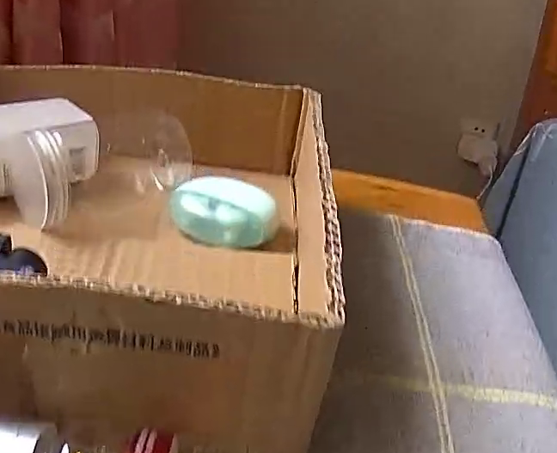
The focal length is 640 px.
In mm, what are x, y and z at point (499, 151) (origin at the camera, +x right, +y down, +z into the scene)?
(502, -182, 1390)

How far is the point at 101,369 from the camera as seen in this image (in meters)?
0.195

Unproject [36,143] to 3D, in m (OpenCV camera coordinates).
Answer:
(-0.117, -0.044, 0.300)

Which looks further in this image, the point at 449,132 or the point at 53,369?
the point at 449,132

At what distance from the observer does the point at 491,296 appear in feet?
1.213

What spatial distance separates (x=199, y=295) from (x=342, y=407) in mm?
81

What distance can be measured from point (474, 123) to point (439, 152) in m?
0.107

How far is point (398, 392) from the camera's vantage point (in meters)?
0.285

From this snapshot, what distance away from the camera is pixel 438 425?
270 mm

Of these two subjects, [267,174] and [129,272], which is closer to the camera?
[129,272]

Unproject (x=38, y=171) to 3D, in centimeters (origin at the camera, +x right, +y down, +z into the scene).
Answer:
(-11.5, -2.9, 29.7)

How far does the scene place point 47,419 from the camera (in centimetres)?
20.8

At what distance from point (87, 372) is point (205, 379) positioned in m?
0.039

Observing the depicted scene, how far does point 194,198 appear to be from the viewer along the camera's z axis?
333 millimetres

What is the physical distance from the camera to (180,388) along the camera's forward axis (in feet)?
0.653

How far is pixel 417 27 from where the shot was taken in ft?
4.244

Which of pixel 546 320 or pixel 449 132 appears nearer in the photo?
pixel 546 320

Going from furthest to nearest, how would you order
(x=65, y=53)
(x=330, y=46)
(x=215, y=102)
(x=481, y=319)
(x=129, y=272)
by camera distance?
(x=330, y=46) > (x=65, y=53) > (x=215, y=102) > (x=481, y=319) > (x=129, y=272)

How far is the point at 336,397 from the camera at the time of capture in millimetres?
274

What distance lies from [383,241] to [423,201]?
3.10 inches

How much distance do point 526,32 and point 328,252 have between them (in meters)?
1.244

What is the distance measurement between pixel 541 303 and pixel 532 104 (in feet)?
1.383

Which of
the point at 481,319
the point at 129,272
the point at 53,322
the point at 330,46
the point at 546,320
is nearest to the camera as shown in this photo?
the point at 53,322
